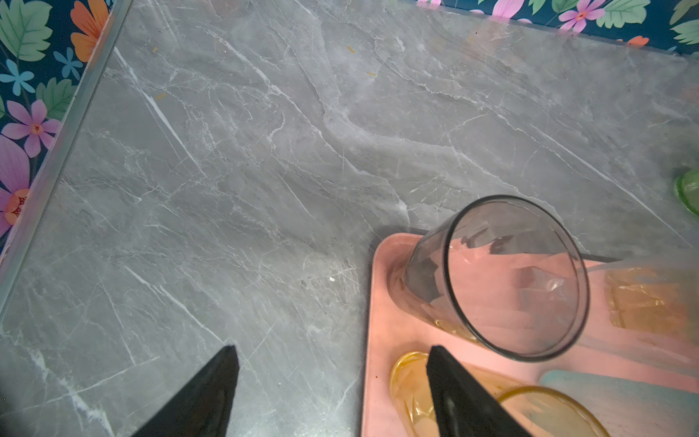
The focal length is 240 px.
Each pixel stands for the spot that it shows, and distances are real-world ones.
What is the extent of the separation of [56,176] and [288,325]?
0.290 m

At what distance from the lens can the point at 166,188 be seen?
27.0 cm

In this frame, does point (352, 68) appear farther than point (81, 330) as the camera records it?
Yes

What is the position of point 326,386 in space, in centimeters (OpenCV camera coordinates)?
(-0.9, 14.9, 23.7)

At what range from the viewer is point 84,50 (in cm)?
34.9

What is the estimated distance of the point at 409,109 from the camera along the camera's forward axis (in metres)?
0.329

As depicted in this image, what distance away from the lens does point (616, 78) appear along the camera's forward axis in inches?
15.03

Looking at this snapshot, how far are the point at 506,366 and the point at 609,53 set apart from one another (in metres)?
0.493

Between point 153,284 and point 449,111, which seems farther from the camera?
point 449,111

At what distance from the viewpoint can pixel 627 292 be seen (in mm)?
286

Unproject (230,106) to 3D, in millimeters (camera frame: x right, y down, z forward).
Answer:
(-130, -133, 304)

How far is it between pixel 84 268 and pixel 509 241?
375mm

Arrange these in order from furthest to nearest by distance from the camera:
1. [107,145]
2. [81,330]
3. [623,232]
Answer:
[623,232], [107,145], [81,330]

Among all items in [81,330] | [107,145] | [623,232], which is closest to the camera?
[81,330]

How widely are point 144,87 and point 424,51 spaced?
0.376 metres

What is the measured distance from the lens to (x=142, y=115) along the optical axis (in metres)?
0.289

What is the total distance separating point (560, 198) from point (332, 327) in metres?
0.328

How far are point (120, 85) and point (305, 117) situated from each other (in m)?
0.225

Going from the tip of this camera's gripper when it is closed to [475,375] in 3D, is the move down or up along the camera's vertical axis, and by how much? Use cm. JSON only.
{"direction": "down", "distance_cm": 3.8}

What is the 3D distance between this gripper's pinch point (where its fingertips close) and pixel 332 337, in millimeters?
165

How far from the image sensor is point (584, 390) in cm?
25.5

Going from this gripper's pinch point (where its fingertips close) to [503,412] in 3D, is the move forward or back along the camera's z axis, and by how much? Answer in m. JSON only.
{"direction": "back", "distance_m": 0.032}

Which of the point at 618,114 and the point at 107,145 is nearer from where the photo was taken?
the point at 107,145

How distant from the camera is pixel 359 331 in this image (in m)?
0.252

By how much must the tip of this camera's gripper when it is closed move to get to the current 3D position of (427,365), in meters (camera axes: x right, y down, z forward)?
(0.037, 0.002, 0.001)

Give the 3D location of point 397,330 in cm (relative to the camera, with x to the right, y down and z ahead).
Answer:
(6.3, 10.6, 25.3)

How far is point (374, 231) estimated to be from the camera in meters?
0.281
